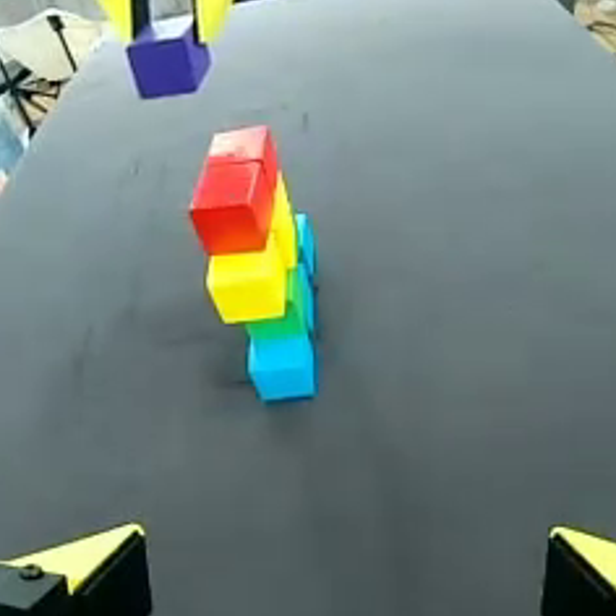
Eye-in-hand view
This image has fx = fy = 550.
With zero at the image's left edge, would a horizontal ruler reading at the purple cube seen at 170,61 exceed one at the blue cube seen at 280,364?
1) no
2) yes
1
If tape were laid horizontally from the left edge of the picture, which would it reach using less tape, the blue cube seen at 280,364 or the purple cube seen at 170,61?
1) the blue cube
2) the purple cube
2
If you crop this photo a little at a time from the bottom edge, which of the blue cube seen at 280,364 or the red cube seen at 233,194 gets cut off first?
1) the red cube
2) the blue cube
2
